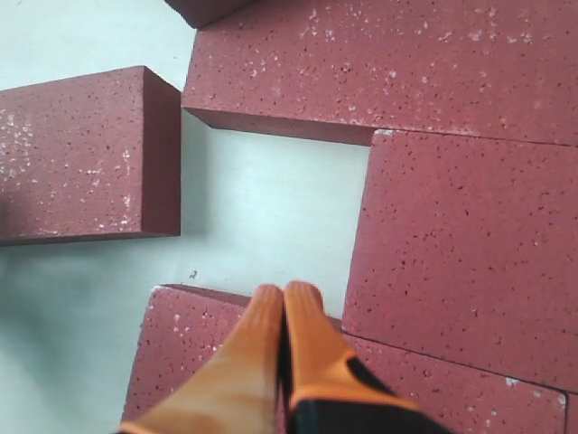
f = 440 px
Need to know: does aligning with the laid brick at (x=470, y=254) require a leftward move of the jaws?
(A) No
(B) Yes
(A)
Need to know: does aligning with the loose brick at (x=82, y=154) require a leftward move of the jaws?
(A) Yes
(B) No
(A)
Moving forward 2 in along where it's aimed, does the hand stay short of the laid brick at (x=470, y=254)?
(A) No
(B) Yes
(B)
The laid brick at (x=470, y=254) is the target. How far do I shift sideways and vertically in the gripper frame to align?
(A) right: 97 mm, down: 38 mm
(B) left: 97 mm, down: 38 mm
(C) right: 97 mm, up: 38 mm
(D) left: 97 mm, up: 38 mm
(A)
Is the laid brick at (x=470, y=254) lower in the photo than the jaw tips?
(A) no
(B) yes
(A)
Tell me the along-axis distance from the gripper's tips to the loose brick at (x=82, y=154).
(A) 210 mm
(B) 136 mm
(A)
